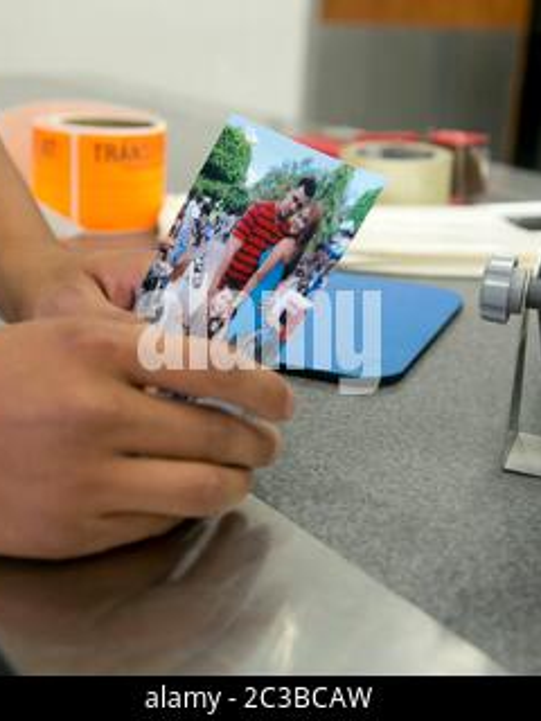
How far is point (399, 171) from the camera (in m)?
1.058
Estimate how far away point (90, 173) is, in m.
0.986
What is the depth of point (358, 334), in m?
0.754
